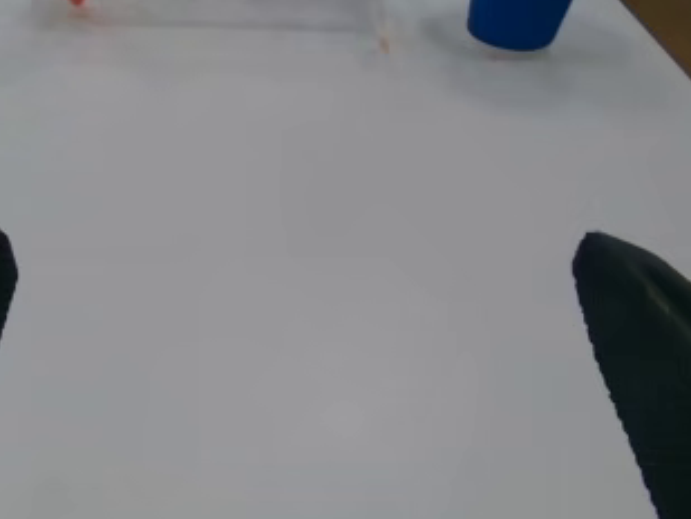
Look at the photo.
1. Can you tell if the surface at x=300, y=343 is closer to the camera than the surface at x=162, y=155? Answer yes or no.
Yes
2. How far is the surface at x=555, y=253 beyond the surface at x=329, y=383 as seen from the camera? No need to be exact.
8 centimeters
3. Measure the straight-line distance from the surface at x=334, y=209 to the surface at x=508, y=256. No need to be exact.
9 centimeters
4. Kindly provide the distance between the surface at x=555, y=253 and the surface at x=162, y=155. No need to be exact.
21 centimeters
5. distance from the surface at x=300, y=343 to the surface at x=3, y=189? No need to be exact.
18 centimeters
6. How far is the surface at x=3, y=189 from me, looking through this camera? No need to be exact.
35 centimeters
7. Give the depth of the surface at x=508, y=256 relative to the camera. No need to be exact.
36 centimeters
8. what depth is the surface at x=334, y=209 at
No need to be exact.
37 centimeters
